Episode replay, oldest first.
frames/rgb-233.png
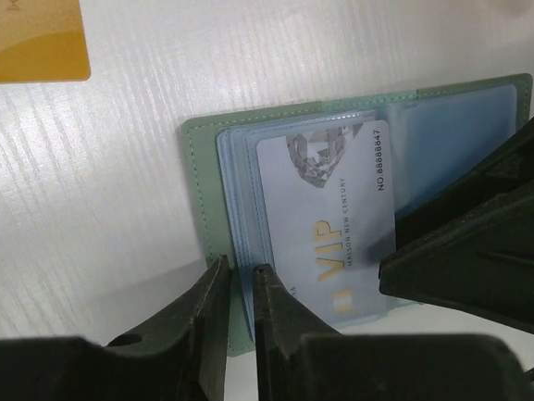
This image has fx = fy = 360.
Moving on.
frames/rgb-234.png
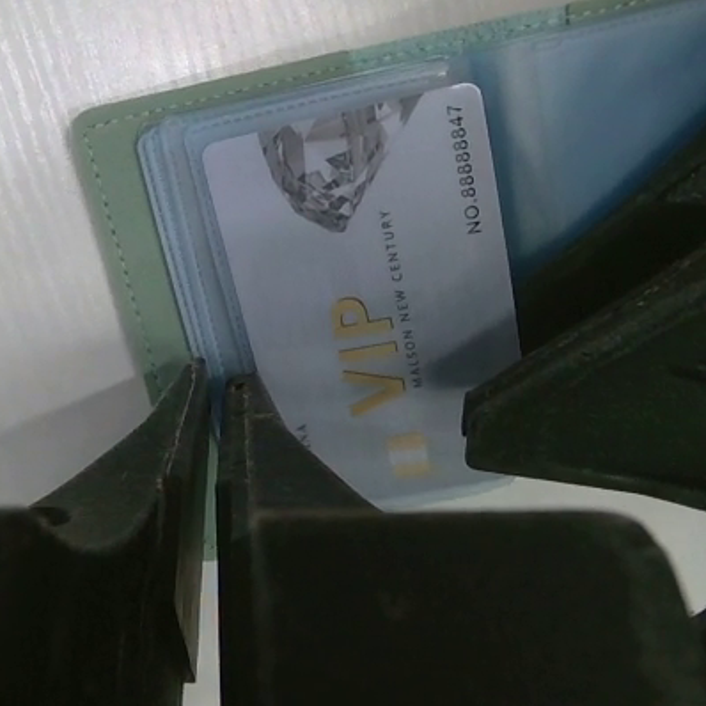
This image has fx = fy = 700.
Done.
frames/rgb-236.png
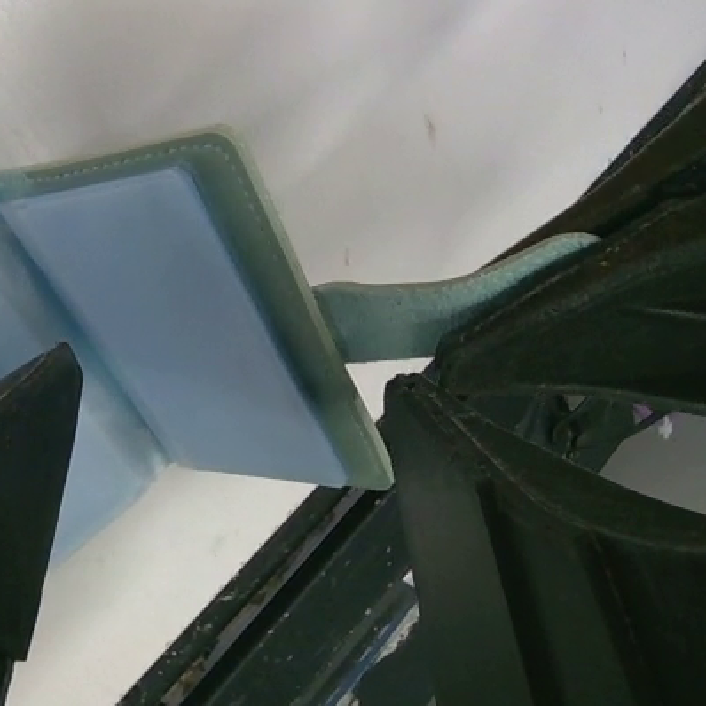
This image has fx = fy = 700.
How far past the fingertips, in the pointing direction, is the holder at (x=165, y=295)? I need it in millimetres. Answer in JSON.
{"result_mm": 20}
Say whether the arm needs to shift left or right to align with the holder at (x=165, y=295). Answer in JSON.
{"result": "left"}
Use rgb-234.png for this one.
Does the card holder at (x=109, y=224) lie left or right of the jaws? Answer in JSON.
{"result": "left"}
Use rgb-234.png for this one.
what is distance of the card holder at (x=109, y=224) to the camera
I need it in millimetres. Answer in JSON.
{"result_mm": 144}
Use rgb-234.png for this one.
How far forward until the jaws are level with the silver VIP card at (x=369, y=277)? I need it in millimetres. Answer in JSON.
{"result_mm": 16}
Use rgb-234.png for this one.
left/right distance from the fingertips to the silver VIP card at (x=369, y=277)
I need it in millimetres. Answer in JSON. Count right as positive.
{"right_mm": 30}
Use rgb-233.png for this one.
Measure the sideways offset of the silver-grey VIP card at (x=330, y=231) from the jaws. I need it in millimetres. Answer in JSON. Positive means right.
{"right_mm": 37}
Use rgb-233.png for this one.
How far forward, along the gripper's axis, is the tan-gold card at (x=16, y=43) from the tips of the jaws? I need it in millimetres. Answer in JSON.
{"result_mm": 43}
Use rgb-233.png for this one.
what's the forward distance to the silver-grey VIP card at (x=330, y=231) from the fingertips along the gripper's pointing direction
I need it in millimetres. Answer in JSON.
{"result_mm": 15}
